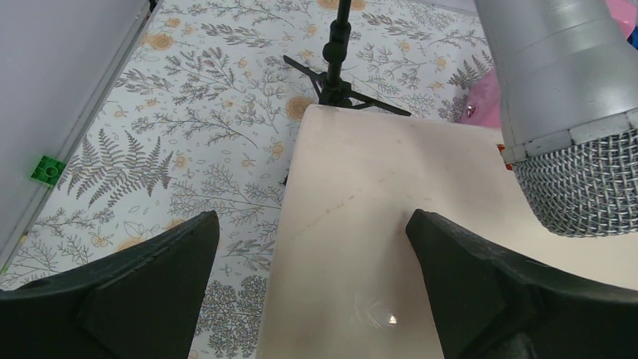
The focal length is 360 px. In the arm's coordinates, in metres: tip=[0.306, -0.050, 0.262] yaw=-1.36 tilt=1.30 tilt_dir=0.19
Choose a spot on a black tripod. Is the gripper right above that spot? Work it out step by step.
Black tripod: pixel (334, 89)
Going straight down, the gripper lands at: (314, 222)
Error right in the image ~ 0.033 m
Error up in the image ~ 0.206 m
Image right, in the arm's axes = (cos(yaw), sin(yaw)) = (cos(-1.36), sin(-1.36)) = (0.209, -0.978)
Image up, in the arm's axes = (-sin(yaw), cos(yaw)) = (0.978, 0.209)
Move = error right * image right + error up * image up = 0.033 * (0.209, -0.978) + 0.206 * (0.978, 0.209) = (0.208, 0.011) m
New position = tip + move = (0.306, -0.050) + (0.208, 0.011) = (0.514, -0.039) m
Length of the move = sqrt(0.208**2 + 0.011**2) = 0.208 m
Lined up (within 0.02 m)? 0.208 >= 0.02, so no
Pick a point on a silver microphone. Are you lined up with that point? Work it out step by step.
Silver microphone: pixel (585, 97)
Going straight down, the gripper lands at: (314, 222)
Error right in the image ~ 0.073 m
Error up in the image ~ 0.017 m
Image right, in the arm's axes = (cos(yaw), sin(yaw)) = (cos(-1.36), sin(-1.36)) = (0.209, -0.978)
Image up, in the arm's axes = (-sin(yaw), cos(yaw)) = (0.978, 0.209)
Move = error right * image right + error up * image up = 0.073 * (0.209, -0.978) + 0.017 * (0.978, 0.209) = (0.032, -0.068) m
New position = tip + move = (0.306, -0.050) + (0.032, -0.068) = (0.338, -0.118) m
Length of the move = sqrt(0.032**2 + (-0.068)**2) = 0.075 m
Lined up (within 0.02 m)? 0.075 >= 0.02, so no
